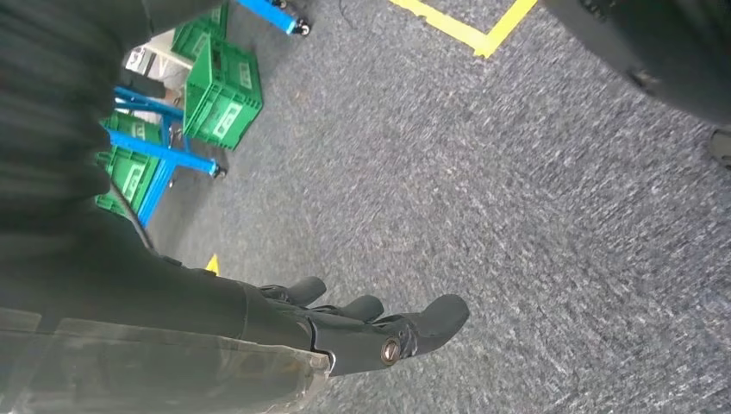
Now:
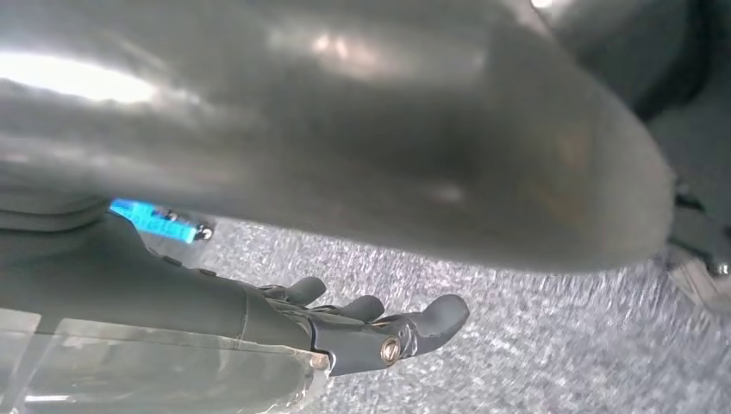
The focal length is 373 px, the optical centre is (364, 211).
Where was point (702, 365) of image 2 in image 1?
out of view
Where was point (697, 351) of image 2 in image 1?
out of view
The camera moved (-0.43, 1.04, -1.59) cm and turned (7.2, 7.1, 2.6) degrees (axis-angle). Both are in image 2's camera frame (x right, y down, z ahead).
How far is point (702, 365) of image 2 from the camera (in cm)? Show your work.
Same point in image 1: out of view, so can't triangulate
Depth by eye ≈ 42.4 cm
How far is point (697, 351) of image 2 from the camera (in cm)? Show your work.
Same point in image 1: out of view, so can't triangulate
Depth by eye ≈ 43.0 cm
